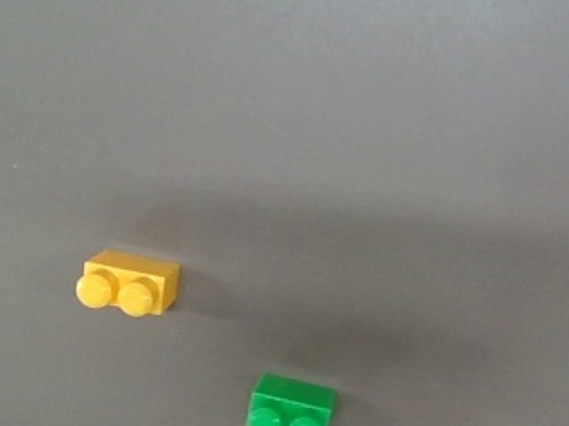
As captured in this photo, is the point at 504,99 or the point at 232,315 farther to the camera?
the point at 232,315

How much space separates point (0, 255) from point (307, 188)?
25.8 centimetres

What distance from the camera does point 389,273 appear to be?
1.829ft

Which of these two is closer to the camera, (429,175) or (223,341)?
(429,175)

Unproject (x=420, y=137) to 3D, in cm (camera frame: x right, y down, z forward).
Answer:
(10.4, -5.7, 53.2)

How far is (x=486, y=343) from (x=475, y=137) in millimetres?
167

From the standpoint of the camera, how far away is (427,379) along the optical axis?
1.869 ft

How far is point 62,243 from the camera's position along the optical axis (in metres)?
0.595

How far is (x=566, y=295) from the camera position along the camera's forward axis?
21.18 inches

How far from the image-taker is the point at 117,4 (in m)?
0.549

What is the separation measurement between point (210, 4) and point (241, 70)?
52 millimetres

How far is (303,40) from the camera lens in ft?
1.745

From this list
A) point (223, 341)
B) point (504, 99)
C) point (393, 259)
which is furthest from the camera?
point (223, 341)

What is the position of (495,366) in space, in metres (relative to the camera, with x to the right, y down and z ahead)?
(0.172, 0.126, 0.558)

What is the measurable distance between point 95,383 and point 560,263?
0.398m

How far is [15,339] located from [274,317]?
0.724 feet

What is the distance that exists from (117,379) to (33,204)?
0.160m

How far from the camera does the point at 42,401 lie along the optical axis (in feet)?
2.058

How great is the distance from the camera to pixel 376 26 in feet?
1.711

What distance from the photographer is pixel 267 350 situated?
58.7 centimetres

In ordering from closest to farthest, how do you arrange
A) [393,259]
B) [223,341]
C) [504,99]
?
[504,99] < [393,259] < [223,341]

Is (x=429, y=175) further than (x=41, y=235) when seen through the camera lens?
No

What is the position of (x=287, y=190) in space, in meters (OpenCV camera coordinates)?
(0.004, -0.017, 0.557)
